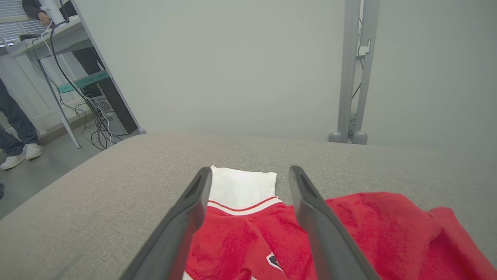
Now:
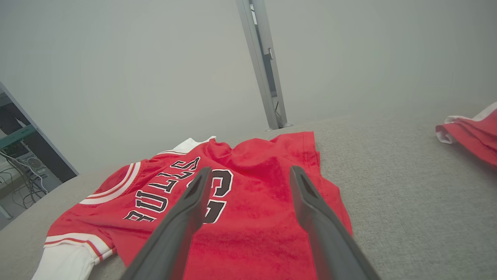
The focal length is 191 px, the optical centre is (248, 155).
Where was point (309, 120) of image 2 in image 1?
[389, 135]
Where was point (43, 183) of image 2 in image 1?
[109, 125]
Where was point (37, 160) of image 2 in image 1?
[108, 103]
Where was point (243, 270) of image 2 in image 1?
out of view
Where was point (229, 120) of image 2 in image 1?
[294, 113]
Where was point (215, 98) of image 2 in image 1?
[286, 87]
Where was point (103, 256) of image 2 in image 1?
hidden
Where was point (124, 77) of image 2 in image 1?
[199, 45]
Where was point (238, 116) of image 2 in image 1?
[305, 111]
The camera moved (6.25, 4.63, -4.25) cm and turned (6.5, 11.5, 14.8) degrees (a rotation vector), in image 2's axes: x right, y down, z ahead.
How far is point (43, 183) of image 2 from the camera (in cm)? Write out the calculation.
In image 1: (109, 125)
Lens distortion: too large to triangulate
Depth ≈ 127.6 cm
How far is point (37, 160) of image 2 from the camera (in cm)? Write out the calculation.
In image 1: (108, 103)
Lens distortion: too large to triangulate
Depth ≈ 126.8 cm
